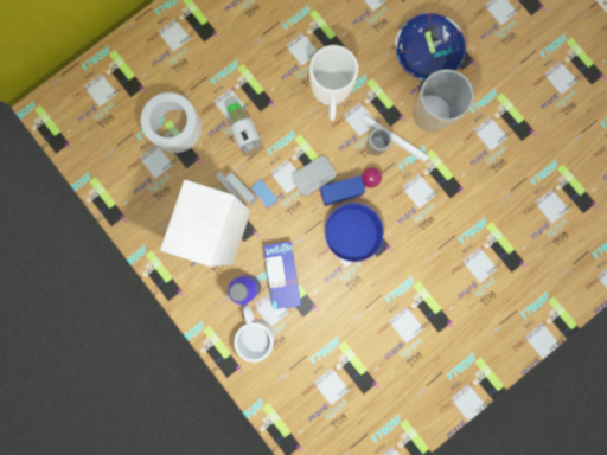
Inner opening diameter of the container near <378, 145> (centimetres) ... 4 cm
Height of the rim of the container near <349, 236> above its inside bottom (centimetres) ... 5 cm
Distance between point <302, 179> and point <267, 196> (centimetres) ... 8 cm
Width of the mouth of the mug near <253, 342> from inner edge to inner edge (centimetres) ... 6 cm
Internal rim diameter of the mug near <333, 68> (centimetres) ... 8 cm
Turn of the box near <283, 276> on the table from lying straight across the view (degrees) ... 81 deg
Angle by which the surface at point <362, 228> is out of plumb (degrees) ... 90 deg
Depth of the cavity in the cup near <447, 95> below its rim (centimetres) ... 9 cm
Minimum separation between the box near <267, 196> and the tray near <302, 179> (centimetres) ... 5 cm
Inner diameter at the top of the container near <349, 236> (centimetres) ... 11 cm
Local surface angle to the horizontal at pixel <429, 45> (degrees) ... 0 deg
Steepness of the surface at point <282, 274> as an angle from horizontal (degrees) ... 0 deg
